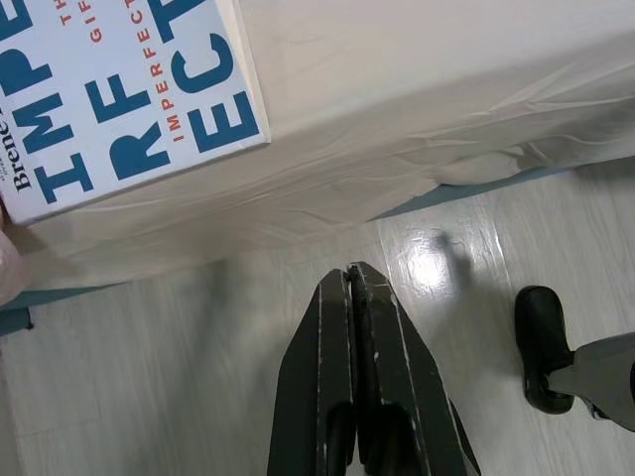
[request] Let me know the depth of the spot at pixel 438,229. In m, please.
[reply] Maybe 0.659 m.
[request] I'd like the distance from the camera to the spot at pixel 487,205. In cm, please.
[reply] The camera is 65.3 cm from the spot at pixel 487,205.
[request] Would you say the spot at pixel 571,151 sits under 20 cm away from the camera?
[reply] No.
